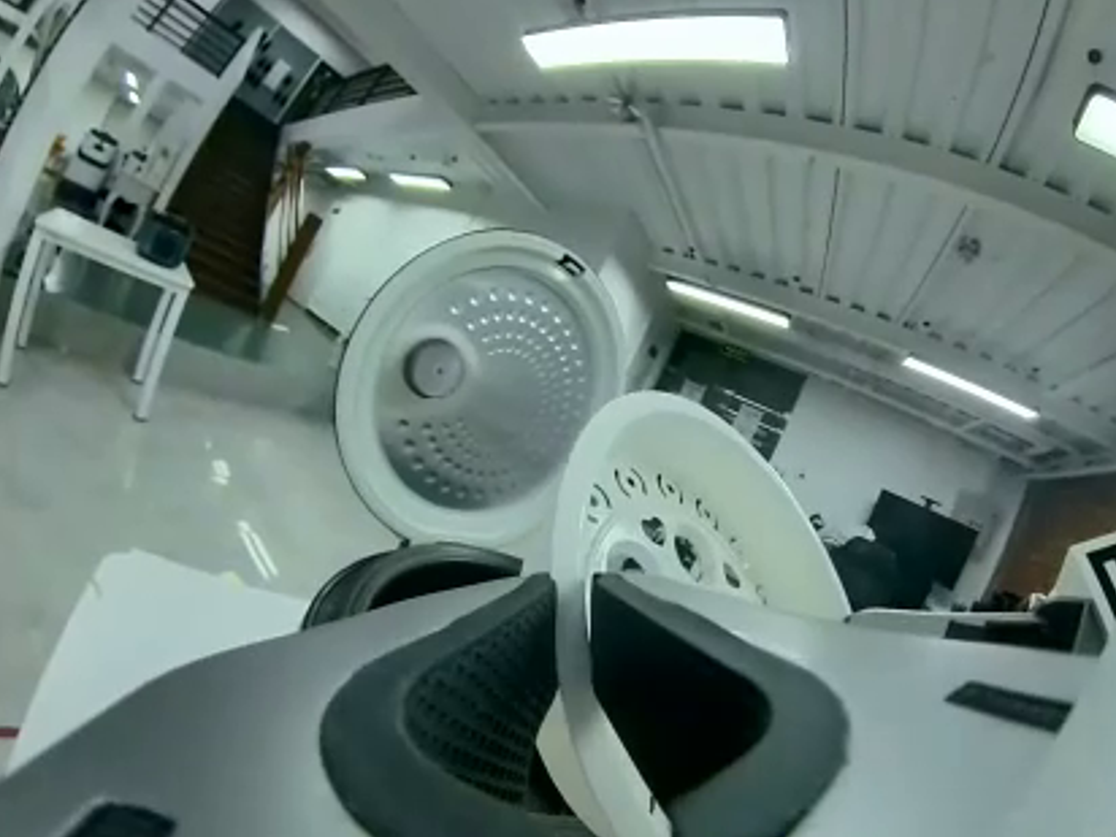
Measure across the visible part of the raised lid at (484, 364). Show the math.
Actual span ≈ 25.8 cm
Edge pixels: (394, 533), (551, 239)
Span in the image = sqrt((551 - 394)^2 + (533 - 239)^2) = 333 px
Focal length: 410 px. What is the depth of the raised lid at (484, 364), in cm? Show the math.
Distance from the camera = focal length * actual span / span in the image = 410 * 25.8 / 333 = 31.8 cm
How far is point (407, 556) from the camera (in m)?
0.273
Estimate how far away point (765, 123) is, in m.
1.812
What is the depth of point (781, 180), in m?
2.262
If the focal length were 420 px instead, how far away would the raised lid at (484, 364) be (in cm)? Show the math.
Distance from the camera = focal length * actual span / span in the image = 420 * 25.8 / 333 = 32.5 cm
